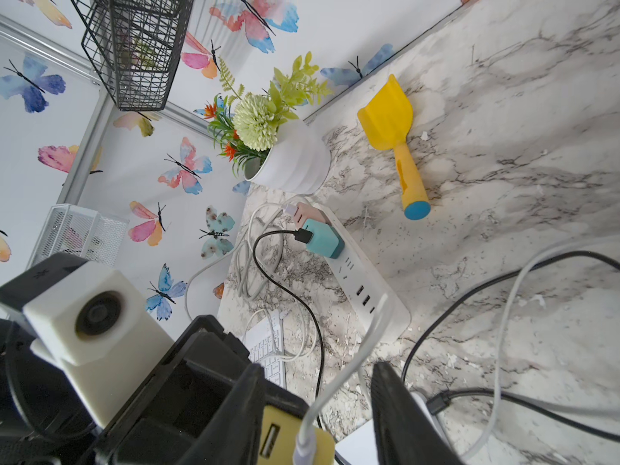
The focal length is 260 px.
The image puts the spot at pixel (x=313, y=265) at a depth of 42.0 centimetres.
The segment joining the spot at pixel (x=470, y=272) and the spot at pixel (x=485, y=97) has a length of 16.5 centimetres.
The camera depth at the spot at pixel (x=485, y=97) is 25.8 centimetres.
The direct distance between the spot at pixel (x=313, y=265) and the spot at pixel (x=198, y=347) works out to 28.3 centimetres.
From the lens, the spot at pixel (x=368, y=285) is about 28.2 centimetres away.
In camera coordinates, the spot at pixel (x=198, y=347) has a depth of 14.6 centimetres.
